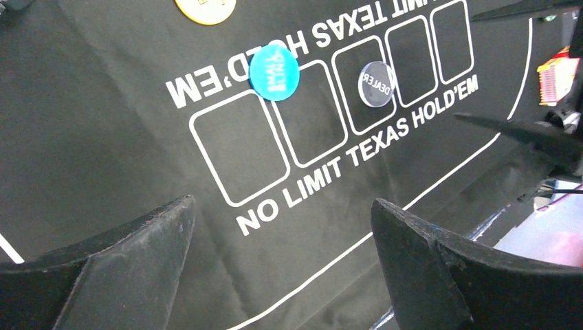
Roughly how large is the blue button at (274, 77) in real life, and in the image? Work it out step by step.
Actual span ~ 5.0 cm
Opposite edges: (274, 45), (274, 100)
Apparent span = 100 - 45 = 55 px
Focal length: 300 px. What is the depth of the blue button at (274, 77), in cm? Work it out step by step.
Distance from the camera = focal length * actual span / apparent span = 300 * 5.0 / 55 = 27.3 cm
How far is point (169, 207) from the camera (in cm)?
12.5
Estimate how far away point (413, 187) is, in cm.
39.5
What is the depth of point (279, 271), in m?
0.32
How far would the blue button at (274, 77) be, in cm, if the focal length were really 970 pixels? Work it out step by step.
Distance from the camera = focal length * actual span / apparent span = 970 * 5.0 / 55 = 88.2 cm
